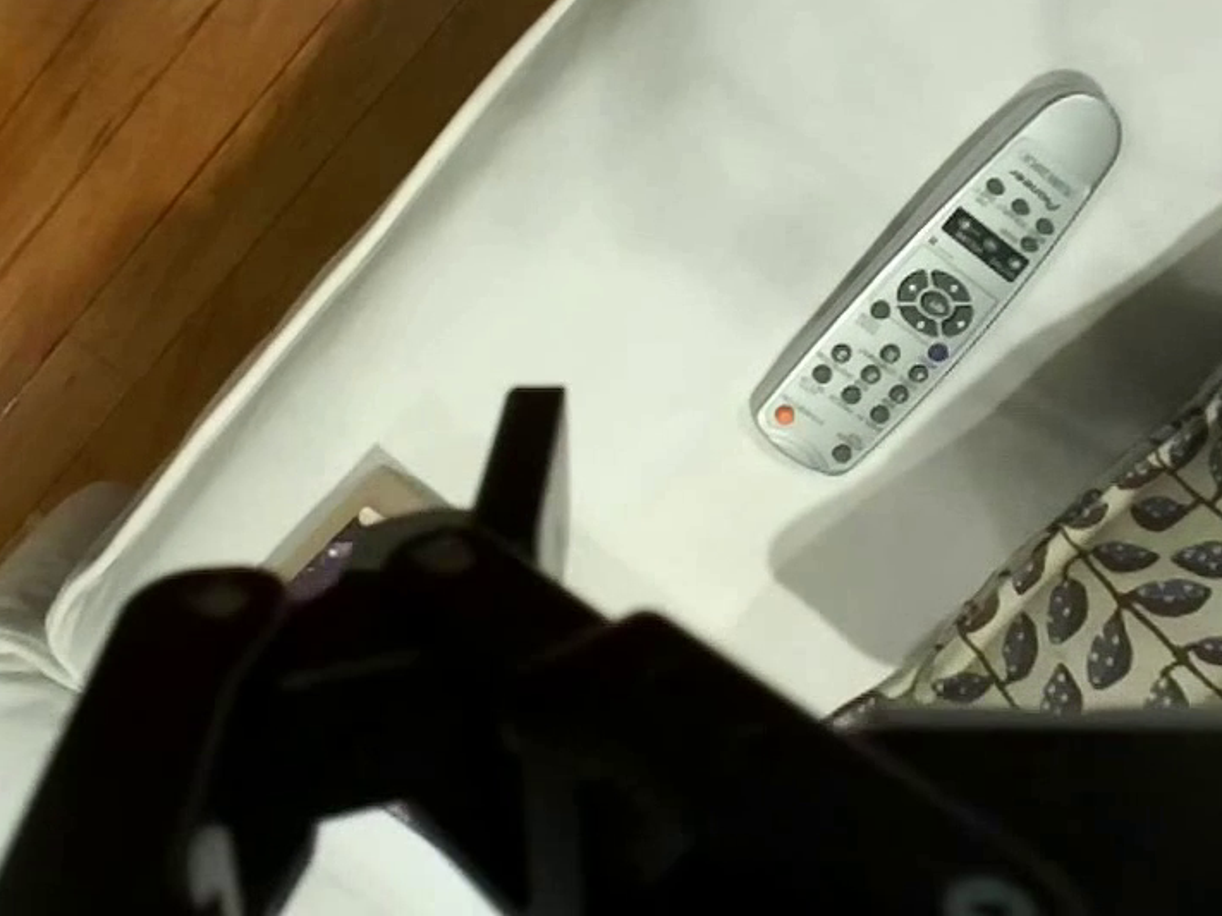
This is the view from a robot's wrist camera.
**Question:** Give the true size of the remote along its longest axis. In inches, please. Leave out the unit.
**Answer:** 6.7

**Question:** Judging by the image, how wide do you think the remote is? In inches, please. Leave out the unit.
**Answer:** 1.9

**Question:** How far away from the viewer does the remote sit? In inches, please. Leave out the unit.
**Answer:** 17.3

